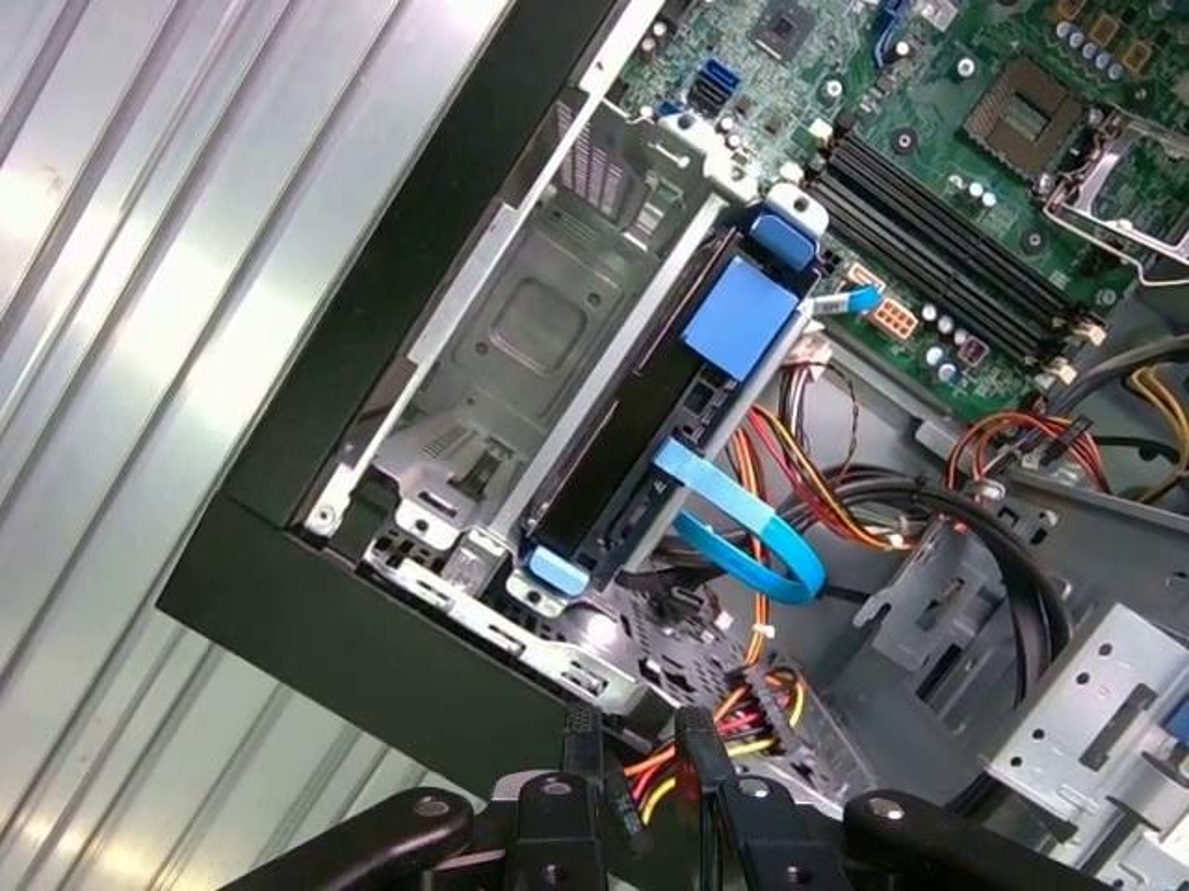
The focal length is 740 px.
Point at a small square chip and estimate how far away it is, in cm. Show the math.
Pixel: (1026, 119)
Endpoints: (997, 157), (1054, 79)
Apparent size = sqrt((1054 - 997)**2 + (157 - 79)**2) = 97 px
Actual size ~ 4.1 cm
Distance = focal length * actual size / apparent size = 740 * 4.1 / 97 = 31.3 cm
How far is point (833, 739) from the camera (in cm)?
27.7
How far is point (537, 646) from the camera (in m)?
0.19
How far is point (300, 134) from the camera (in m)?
0.33
